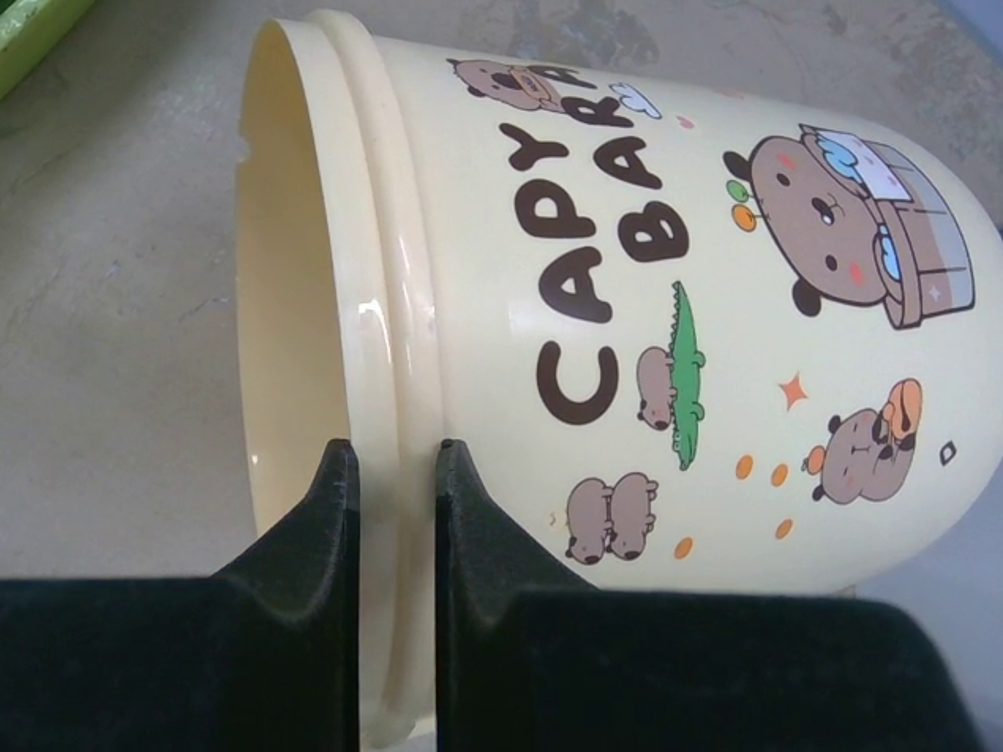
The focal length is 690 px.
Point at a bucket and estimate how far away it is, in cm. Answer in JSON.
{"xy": [648, 282], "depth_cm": 16.2}
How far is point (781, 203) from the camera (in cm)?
18.1
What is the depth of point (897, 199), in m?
0.20
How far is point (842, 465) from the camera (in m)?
0.18
